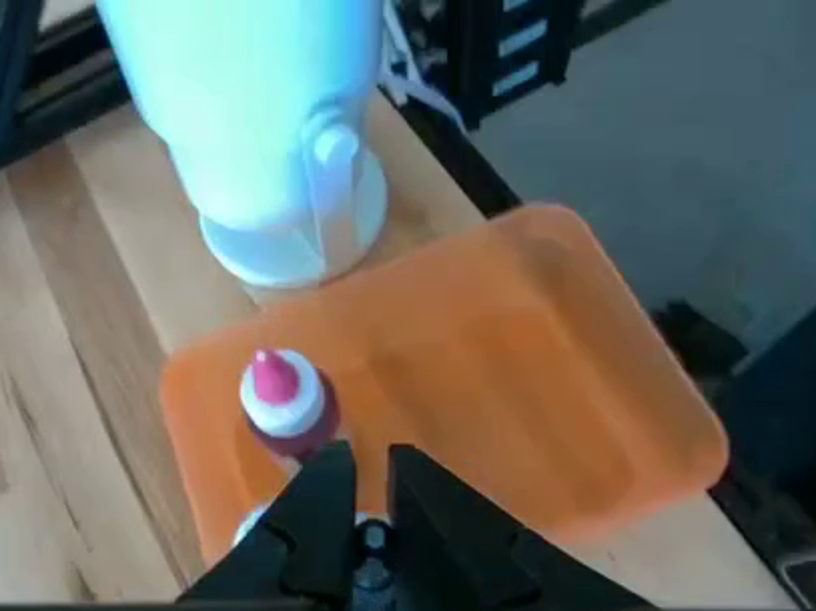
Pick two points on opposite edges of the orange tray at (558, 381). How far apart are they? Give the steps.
Real size ≈ 20.4 cm
Edges: (192, 512), (656, 332)
Apparent size = √((656 - 192)² + (512 - 332)²) = 498 px
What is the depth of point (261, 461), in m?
0.30
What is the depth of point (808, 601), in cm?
24.2
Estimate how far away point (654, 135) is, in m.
1.20
